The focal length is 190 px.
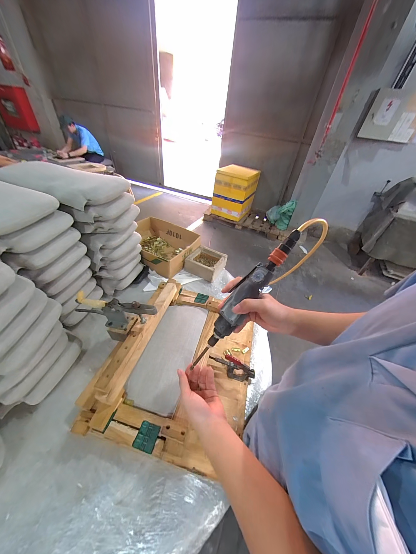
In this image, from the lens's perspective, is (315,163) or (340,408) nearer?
(340,408)

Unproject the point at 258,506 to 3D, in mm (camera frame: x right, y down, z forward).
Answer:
(68, 312, 259)

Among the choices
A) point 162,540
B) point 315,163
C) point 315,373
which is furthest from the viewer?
point 315,163

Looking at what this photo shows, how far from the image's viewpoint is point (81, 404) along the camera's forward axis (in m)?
0.479

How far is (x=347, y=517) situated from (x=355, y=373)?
0.111 meters

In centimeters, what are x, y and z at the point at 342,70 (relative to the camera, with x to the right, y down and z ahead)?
(97.6, -151.0, 138.8)

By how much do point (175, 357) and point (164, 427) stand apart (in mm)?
167

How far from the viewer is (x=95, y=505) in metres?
0.399

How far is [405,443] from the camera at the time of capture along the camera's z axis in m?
0.133

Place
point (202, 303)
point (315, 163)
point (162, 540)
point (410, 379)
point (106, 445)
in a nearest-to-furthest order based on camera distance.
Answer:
point (410, 379)
point (162, 540)
point (106, 445)
point (202, 303)
point (315, 163)

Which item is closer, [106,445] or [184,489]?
[184,489]

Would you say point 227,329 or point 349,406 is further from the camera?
point 227,329

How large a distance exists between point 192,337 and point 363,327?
480 mm

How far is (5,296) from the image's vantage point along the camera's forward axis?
15.04 inches

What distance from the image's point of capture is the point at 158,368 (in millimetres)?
542

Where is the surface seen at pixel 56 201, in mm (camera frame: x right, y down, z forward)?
(-438, -218, 552)

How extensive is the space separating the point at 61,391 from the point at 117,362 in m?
0.226

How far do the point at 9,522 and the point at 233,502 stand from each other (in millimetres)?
456

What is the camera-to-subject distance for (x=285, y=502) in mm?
269

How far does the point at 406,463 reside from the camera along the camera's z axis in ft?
0.422

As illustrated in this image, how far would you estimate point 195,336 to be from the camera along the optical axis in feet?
2.078

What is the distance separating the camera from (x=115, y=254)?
733 millimetres

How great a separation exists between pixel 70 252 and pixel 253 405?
0.737m
